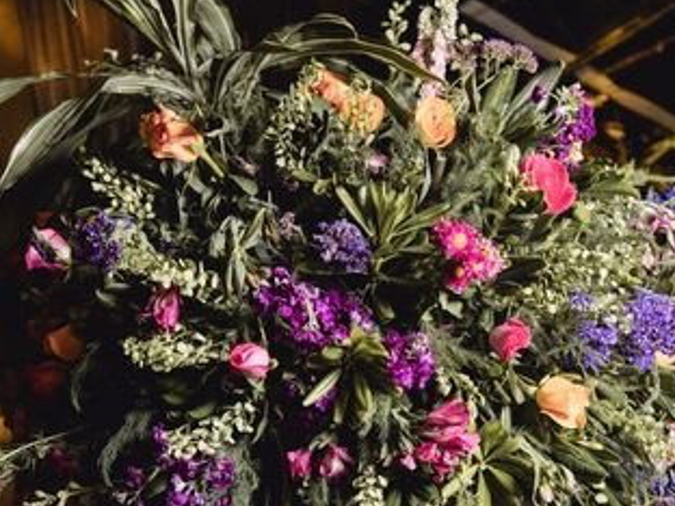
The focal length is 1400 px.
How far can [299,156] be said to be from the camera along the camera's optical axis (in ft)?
4.38

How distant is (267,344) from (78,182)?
289 mm

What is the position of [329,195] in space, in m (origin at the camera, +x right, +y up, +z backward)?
(-0.01, 0.05, -1.32)

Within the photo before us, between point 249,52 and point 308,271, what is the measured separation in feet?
0.71

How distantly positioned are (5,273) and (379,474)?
499 millimetres

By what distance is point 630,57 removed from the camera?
173 inches

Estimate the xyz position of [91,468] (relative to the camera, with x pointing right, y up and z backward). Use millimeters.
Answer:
(-231, -202, -1332)

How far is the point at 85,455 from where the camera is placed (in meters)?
1.34

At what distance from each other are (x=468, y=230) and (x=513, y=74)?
10.6 inches

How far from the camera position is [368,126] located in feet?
4.34

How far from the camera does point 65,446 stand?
1341 millimetres

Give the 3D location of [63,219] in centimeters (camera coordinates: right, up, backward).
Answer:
(-27, 3, -139)

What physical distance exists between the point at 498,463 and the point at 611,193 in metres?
0.35

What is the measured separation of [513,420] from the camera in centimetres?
135

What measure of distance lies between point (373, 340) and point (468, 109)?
321 mm

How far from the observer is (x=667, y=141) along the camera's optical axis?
4996 mm

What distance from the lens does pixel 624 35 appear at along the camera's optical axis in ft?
13.7

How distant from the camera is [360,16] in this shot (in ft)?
11.5
